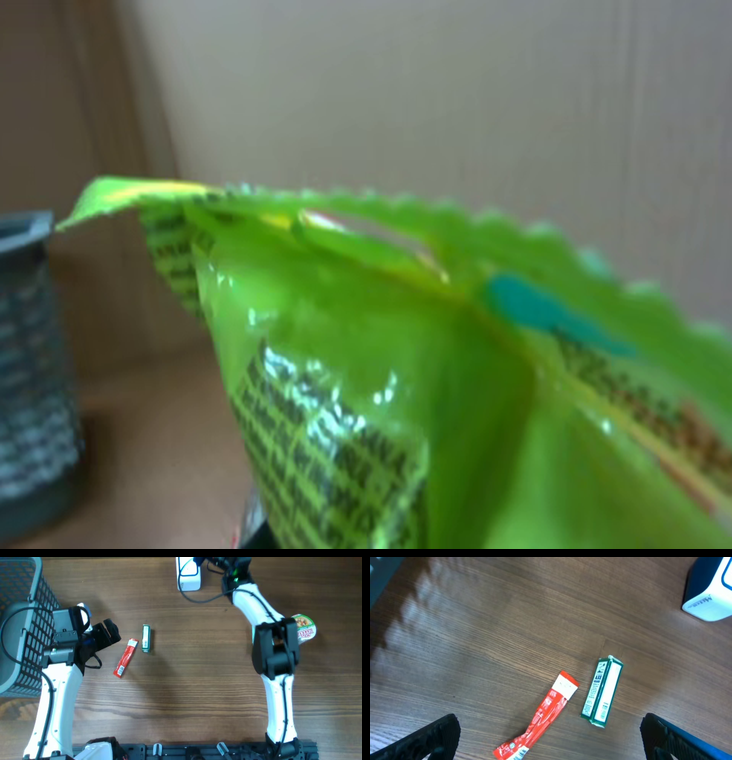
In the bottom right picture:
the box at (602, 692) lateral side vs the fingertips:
right
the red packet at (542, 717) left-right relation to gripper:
left
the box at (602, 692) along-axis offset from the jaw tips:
13.9 centimetres
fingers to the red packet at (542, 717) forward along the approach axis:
11.7 centimetres
